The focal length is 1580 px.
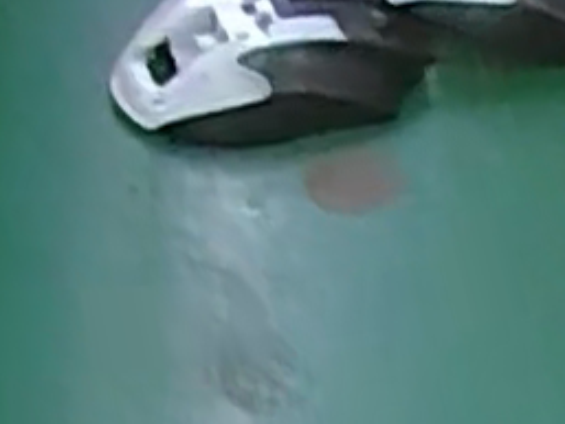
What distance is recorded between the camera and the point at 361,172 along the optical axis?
56.4 cm

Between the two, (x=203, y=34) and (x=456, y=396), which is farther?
(x=203, y=34)

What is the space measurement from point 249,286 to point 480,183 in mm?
92

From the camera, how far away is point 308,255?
53.4cm

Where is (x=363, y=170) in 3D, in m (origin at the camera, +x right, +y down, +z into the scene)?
(0.029, -0.015, 0.565)

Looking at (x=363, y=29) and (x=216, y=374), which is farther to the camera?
(x=363, y=29)

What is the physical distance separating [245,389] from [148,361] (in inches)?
1.69

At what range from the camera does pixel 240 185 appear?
0.561 m

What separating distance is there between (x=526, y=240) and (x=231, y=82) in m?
0.117

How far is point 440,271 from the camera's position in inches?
20.74

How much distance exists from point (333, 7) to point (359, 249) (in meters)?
0.101

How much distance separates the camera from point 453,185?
1.819 feet

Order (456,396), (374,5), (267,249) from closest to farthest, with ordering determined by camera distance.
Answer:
1. (456,396)
2. (267,249)
3. (374,5)

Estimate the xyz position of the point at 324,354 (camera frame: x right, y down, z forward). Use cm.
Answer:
(1.3, 4.5, 49.7)

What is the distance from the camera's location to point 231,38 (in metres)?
0.565

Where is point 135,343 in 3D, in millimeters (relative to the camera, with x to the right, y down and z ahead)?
(-49, 44, 528)

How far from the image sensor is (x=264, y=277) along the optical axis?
0.529 metres

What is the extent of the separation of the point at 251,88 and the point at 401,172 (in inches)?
2.39

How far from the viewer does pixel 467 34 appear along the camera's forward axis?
597mm

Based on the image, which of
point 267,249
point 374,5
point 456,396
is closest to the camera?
point 456,396

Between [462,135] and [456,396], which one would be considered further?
[462,135]

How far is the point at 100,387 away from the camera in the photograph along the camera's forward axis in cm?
51.1

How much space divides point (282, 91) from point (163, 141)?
0.159 ft
